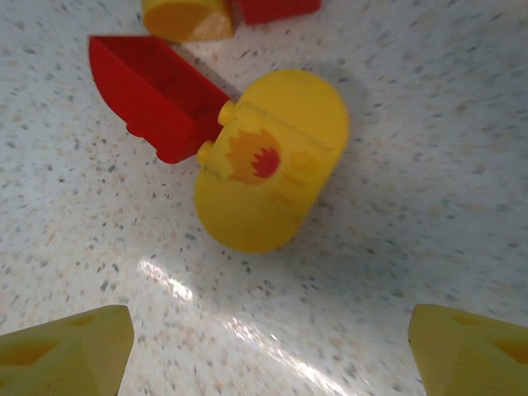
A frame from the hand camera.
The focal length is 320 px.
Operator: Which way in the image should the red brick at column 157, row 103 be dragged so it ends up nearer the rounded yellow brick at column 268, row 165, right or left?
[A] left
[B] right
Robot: B
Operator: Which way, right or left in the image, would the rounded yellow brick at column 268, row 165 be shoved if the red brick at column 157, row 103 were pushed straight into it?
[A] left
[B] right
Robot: B
